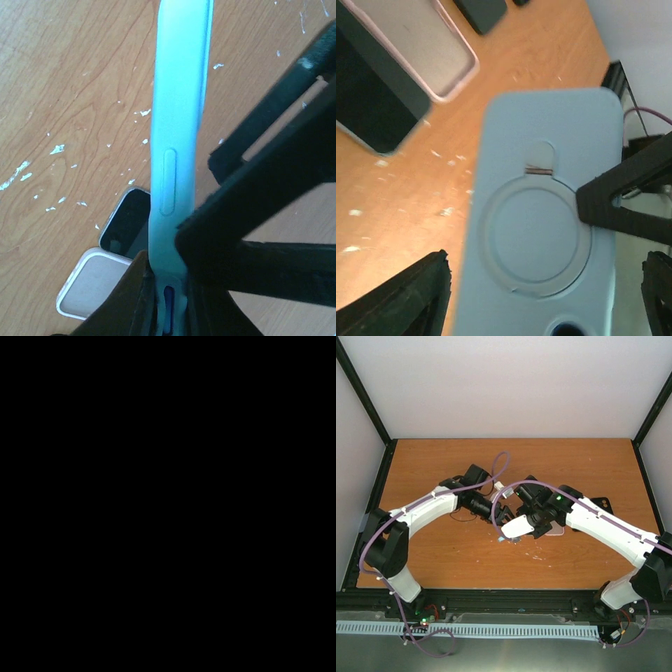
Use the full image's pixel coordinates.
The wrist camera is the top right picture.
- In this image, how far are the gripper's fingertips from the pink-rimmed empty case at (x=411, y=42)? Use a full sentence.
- The distance separating the pink-rimmed empty case at (x=411, y=42) from the fingertips is 23.6 centimetres.
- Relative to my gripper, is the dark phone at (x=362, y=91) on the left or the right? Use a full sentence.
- Relative to the end effector, the dark phone at (x=362, y=91) falls on the left.
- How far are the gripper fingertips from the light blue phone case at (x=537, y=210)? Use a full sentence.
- Right now, the light blue phone case at (x=537, y=210) is 3.7 centimetres from the gripper tips.
